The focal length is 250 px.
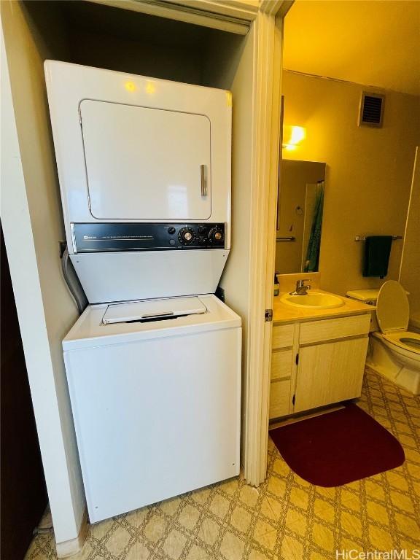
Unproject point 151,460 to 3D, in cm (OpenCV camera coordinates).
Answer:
(-27, 82, 112)

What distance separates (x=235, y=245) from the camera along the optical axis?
4.31 ft

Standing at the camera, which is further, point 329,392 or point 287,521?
point 329,392

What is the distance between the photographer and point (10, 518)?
0.96 metres

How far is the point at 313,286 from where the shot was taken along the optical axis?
2178 millimetres

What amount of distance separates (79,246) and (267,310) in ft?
2.96

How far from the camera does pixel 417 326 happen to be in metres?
2.61

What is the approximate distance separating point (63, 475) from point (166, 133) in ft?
4.95

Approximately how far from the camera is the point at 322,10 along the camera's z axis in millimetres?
1327

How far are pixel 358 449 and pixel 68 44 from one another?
2.93 metres

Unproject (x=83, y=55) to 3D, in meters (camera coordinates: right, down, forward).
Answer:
(-0.73, -1.29, 1.41)

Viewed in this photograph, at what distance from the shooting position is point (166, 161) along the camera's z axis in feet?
3.72

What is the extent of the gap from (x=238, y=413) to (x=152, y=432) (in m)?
0.43

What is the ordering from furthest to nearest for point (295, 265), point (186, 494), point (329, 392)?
point (295, 265) → point (329, 392) → point (186, 494)

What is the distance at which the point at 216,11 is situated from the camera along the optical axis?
948mm

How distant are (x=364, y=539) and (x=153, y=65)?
2697 mm

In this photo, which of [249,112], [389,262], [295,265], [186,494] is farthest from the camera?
[389,262]

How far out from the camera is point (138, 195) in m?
1.12

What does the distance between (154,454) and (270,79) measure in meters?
1.70

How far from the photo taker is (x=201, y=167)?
118 cm

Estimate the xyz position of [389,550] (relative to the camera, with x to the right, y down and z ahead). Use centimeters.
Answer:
(76, 115, 105)

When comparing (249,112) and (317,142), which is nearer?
(249,112)
